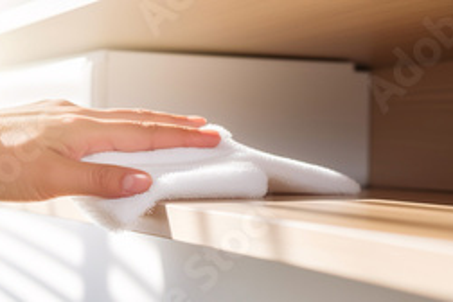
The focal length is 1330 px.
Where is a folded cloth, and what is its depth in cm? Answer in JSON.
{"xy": [211, 178], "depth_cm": 84.6}
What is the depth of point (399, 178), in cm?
115.1
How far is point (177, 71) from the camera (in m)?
1.068
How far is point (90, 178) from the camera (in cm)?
82.8
